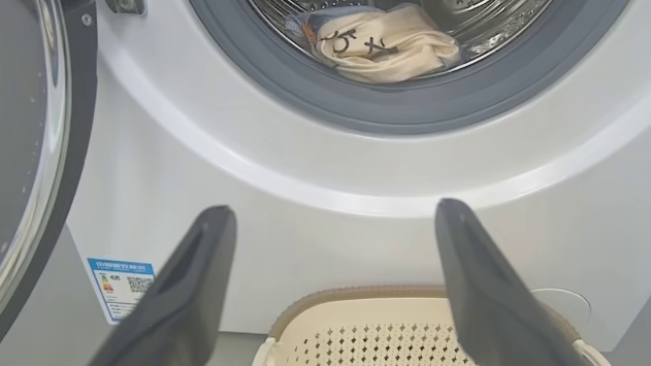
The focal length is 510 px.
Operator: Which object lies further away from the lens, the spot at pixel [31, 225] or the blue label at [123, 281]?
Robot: blue label at [123, 281]
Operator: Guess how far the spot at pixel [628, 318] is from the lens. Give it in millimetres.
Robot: 532
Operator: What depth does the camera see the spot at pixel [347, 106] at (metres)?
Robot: 0.404
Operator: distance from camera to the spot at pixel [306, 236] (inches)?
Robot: 18.6
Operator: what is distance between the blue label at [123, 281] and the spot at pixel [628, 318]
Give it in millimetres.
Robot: 530
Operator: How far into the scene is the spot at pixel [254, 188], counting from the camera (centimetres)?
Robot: 43.7
